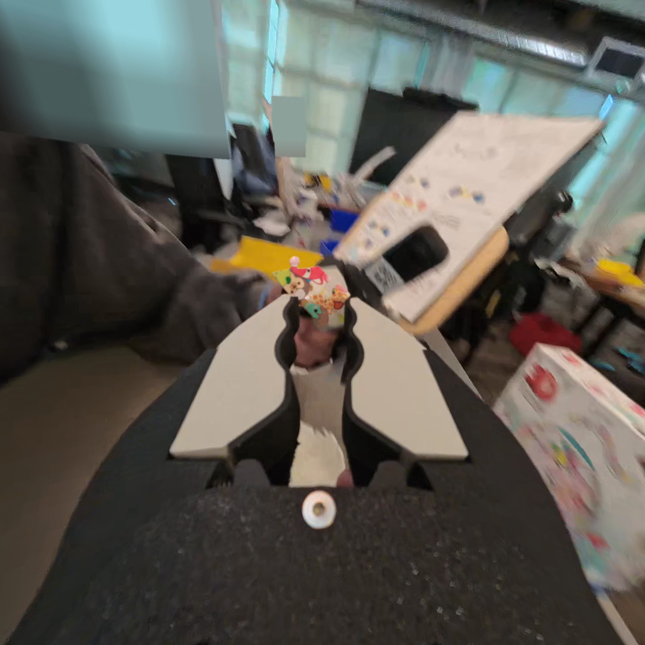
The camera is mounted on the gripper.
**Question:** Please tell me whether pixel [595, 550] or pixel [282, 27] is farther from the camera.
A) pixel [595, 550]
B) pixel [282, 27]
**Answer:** B

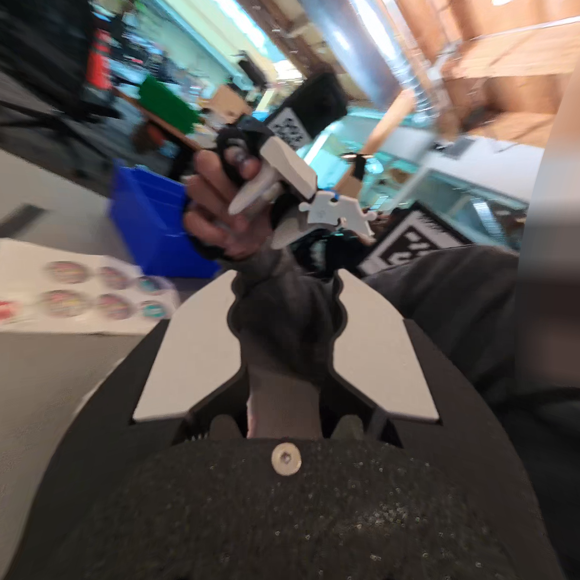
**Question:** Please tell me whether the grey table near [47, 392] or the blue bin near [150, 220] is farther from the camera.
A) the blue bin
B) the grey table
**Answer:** A

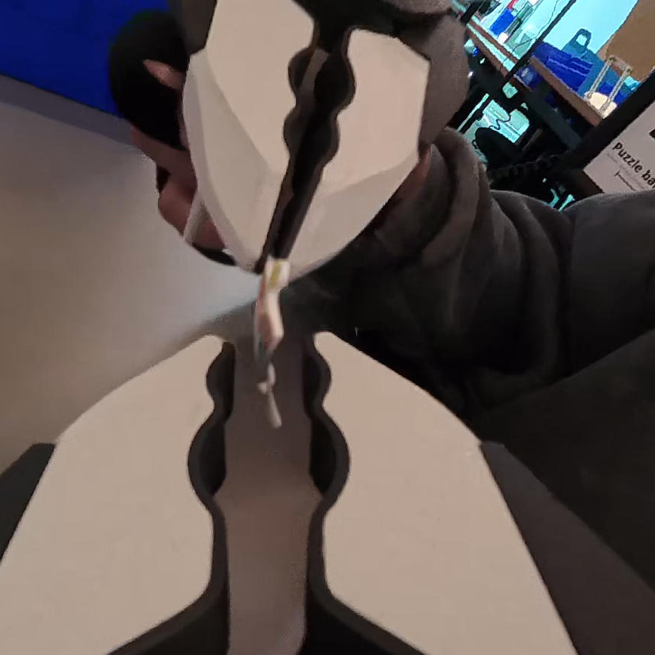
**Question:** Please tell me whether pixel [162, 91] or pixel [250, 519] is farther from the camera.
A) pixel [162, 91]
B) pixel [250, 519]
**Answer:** B

